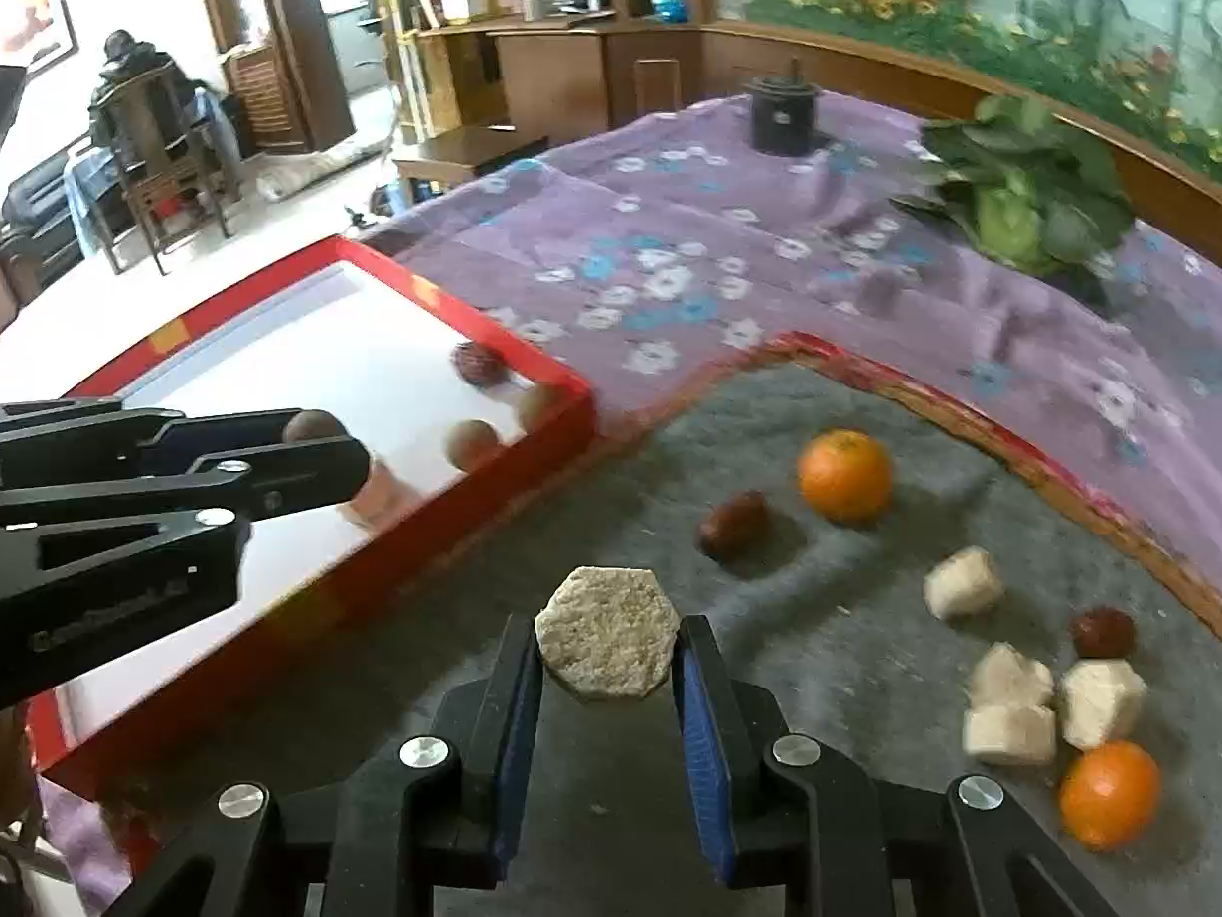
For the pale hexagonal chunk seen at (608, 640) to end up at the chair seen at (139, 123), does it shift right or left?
Left.

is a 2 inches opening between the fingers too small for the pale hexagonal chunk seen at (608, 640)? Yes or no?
No.

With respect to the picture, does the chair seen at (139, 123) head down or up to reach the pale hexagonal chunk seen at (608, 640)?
Down.

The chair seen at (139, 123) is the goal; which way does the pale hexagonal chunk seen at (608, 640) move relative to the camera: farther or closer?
Farther.

